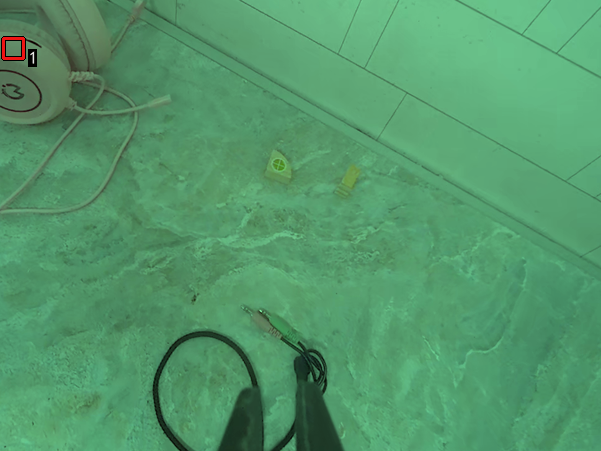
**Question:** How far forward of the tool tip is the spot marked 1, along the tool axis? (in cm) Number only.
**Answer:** 34.1

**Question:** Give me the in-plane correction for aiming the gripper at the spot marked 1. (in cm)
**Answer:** 24.3 to the left / 0.8 up

